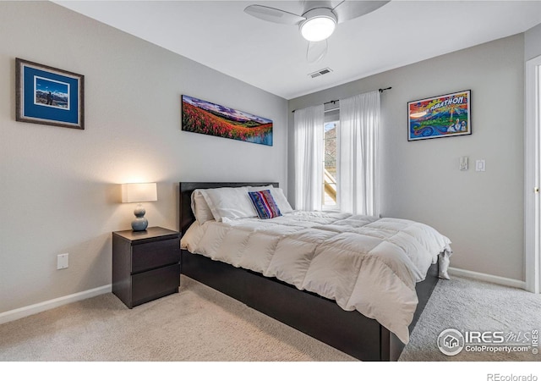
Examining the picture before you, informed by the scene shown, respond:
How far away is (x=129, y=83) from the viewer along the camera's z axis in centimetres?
257

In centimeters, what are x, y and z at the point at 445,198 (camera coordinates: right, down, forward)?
(210, 10, 297)

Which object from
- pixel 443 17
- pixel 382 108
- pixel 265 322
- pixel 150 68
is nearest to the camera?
pixel 265 322

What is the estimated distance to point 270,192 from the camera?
11.5 feet

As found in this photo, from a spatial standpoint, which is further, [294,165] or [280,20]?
[294,165]

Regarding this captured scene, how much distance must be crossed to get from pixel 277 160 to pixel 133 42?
259cm

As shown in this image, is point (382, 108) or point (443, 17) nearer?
point (443, 17)

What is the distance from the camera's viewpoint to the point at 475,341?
1676 mm

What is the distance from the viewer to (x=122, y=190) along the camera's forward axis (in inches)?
94.3

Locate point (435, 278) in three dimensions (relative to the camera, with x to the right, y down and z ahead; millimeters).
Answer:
(1656, 885, 2490)

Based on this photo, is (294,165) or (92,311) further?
(294,165)

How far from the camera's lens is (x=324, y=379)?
129 cm

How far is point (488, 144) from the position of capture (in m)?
2.70

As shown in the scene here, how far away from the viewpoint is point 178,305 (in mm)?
2164

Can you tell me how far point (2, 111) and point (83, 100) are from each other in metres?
0.54

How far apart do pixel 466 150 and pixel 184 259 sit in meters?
3.44

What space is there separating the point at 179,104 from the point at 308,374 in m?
2.91

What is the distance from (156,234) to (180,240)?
1.17ft

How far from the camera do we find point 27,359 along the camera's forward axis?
1478mm

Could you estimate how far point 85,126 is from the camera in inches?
89.8

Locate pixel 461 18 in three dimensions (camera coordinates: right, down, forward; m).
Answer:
(1.77, -1.59, 2.30)

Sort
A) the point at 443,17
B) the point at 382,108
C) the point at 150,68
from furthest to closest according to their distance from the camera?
the point at 382,108
the point at 150,68
the point at 443,17

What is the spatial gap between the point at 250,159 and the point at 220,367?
115 inches
